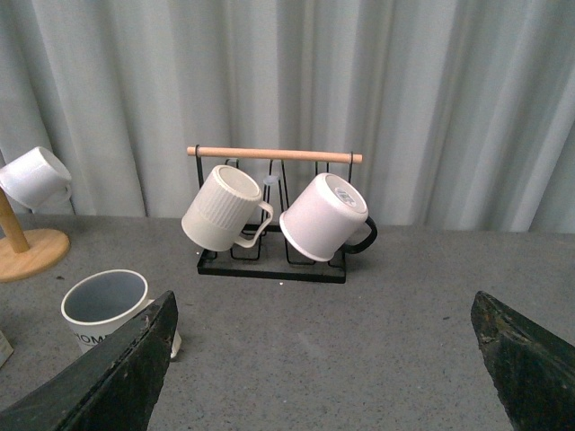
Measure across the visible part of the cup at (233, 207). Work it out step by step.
Actual span ≈ 11.7 cm
Edges: (206, 249), (252, 179)
Span in the image = √((252 − 206)² + (249 − 179)²) = 84 px
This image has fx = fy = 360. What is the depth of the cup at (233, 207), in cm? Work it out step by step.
Depth = focal length × actual span ÷ span in the image = 360 × 11.7 ÷ 84 = 50.1 cm
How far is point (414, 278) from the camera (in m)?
0.549
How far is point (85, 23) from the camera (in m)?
0.520
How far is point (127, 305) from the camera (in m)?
0.415
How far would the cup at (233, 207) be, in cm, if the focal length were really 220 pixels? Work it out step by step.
Depth = focal length × actual span ÷ span in the image = 220 × 11.7 ÷ 84 = 30.6 cm
